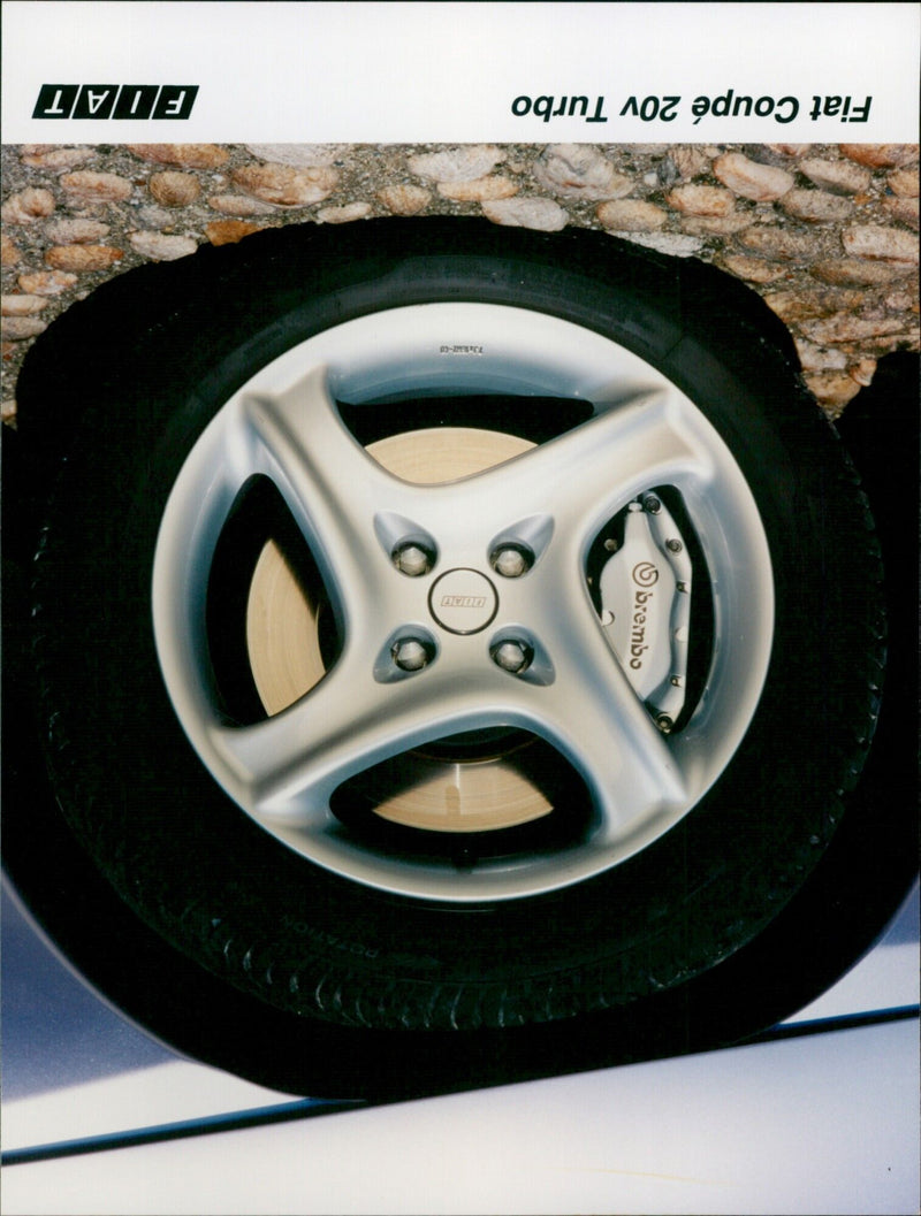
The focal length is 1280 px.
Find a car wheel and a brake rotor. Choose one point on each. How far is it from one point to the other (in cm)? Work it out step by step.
Car wheel: pixel (449, 616), depth ≈ 89.0 cm
Brake rotor: pixel (301, 660), depth ≈ 95.3 cm
Offset in the image plane ≈ 11.6 cm
Depth offset = 95.3 - 89.0 = 6.3 cm
Distance = sqrt(offset in the image plane^2 + depth offset^2) = sqrt(11.6^2 + 6.3^2) = 13.2 cm
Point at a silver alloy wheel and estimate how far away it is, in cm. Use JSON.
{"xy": [464, 541], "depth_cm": 88.9}
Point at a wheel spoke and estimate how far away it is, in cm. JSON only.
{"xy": [343, 734], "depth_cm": 87.2}
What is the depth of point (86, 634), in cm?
86.1
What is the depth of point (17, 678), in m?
0.912
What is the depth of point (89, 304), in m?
1.081
